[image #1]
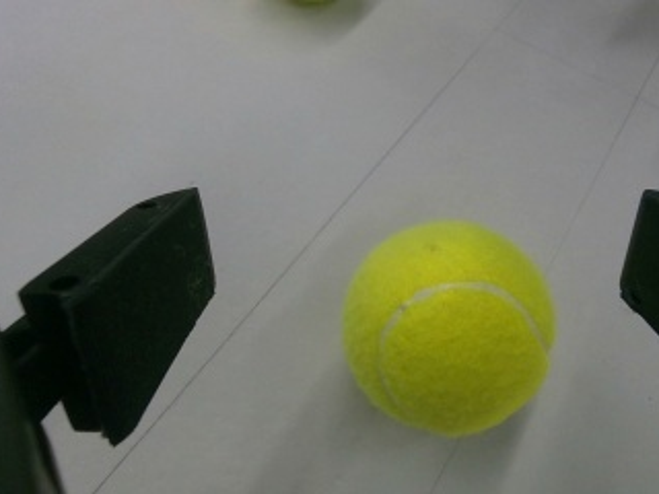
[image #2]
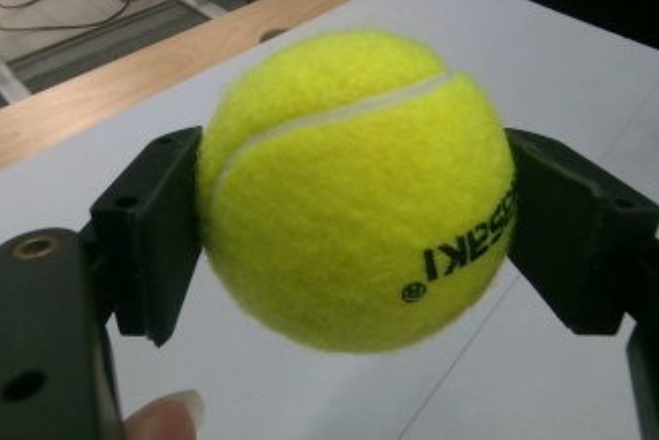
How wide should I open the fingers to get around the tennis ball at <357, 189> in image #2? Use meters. 0.066 m wide.
